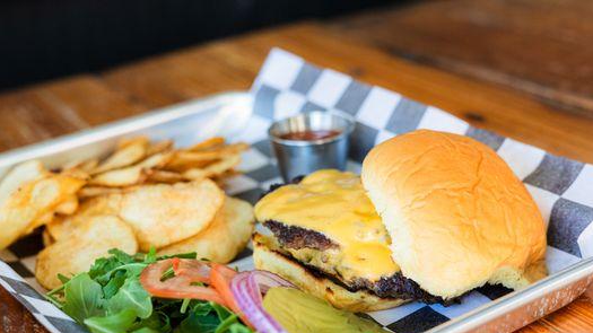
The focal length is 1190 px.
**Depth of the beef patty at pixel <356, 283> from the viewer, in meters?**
0.598 meters.

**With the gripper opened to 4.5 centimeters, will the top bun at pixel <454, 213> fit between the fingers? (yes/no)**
no

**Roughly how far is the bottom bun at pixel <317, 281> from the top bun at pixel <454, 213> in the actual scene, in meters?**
I get 0.083 meters.

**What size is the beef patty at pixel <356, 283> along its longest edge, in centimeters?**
I make the beef patty at pixel <356, 283> about 10.4 centimeters.

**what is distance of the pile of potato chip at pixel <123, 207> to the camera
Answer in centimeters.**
I'd estimate 70.0 centimeters.

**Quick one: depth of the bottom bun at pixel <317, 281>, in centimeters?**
Somewhere near 61.8 centimeters.

